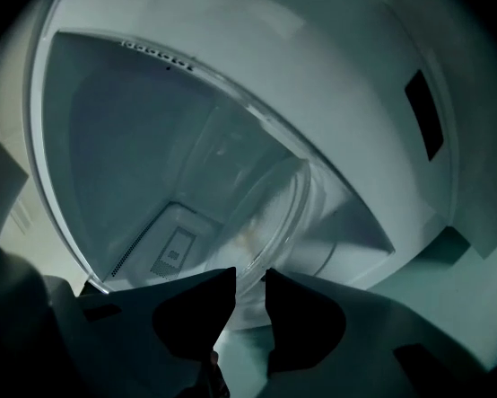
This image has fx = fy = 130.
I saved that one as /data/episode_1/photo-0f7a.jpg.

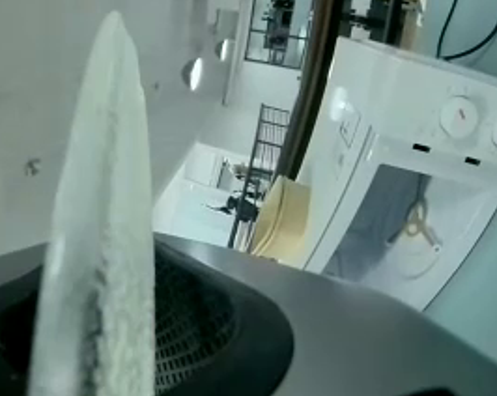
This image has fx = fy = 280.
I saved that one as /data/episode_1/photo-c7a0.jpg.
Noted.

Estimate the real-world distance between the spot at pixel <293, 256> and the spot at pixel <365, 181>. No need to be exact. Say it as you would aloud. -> Two hundred three millimetres
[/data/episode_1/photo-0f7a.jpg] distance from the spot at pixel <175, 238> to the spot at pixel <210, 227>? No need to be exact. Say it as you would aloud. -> One hundred one millimetres
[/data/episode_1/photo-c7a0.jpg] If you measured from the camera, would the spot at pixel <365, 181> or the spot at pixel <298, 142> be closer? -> The spot at pixel <365, 181>
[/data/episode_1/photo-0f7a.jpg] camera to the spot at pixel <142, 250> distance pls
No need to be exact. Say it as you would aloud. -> Two hundred twenty-one millimetres
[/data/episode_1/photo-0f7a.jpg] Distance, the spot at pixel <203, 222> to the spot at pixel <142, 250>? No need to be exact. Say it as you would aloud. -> One hundred seventy millimetres
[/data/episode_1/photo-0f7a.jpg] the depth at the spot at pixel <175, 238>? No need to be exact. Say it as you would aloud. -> Two hundred ninety-eight millimetres
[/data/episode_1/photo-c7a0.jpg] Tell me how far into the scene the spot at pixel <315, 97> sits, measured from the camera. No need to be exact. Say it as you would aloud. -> Eight hundred nine millimetres
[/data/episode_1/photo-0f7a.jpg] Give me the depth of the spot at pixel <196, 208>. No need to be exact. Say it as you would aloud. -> Three hundred sixty-four millimetres
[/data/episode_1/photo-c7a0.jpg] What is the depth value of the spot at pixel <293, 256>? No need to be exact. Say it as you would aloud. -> Five hundred thirty-six millimetres
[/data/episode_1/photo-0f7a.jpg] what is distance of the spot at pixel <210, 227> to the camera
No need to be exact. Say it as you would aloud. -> Three hundred sixty-seven millimetres
